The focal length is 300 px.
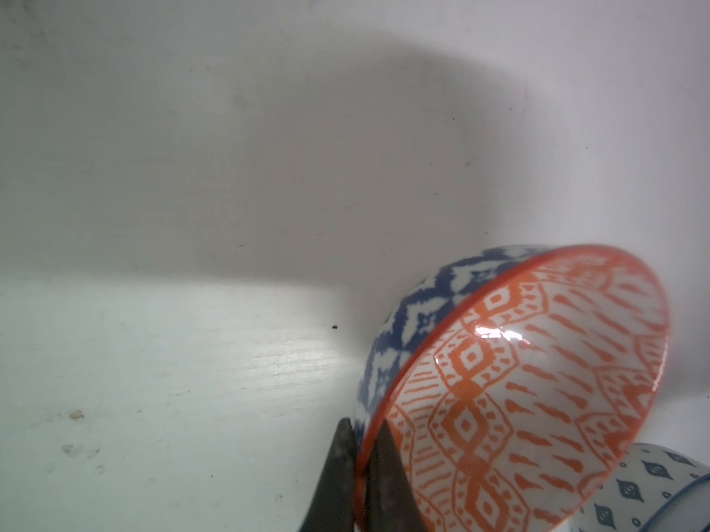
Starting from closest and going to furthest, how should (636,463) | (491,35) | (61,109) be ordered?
1. (61,109)
2. (491,35)
3. (636,463)

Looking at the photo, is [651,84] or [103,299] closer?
[103,299]

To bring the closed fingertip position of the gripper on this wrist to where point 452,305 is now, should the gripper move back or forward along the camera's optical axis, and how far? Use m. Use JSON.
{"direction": "back", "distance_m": 0.022}

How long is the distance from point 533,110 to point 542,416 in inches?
5.08

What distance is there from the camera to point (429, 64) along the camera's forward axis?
0.369ft

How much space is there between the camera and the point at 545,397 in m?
0.132

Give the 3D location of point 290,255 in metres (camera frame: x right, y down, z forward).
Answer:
(-0.025, -0.004, 0.119)

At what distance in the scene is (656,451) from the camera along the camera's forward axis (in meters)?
0.204

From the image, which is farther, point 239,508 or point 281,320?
point 239,508

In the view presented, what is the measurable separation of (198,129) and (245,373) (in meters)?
0.090

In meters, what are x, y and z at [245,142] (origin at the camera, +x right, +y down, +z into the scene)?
(-0.037, -0.040, 0.104)

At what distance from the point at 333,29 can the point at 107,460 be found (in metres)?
0.176

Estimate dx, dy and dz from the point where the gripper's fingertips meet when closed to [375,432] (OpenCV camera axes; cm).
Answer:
(0.1, -1.1, -2.3)

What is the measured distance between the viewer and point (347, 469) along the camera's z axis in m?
0.072

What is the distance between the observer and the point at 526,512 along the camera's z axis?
0.398 ft

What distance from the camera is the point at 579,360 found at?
12.1 centimetres

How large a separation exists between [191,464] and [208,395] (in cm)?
3.5

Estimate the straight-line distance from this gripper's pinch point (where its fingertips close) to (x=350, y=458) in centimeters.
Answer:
2.2

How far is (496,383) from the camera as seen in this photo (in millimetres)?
142

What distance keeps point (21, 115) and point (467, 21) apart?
14.7 cm

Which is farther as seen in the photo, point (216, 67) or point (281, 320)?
point (281, 320)

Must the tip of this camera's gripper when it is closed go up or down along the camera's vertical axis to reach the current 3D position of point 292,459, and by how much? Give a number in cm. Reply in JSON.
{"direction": "down", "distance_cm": 4.1}

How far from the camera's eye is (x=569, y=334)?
120 mm

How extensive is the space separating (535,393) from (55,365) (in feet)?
0.627

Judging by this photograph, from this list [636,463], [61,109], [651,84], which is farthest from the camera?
[636,463]

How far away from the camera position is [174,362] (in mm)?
120

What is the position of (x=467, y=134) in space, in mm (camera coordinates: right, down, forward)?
(48, -53, 125)
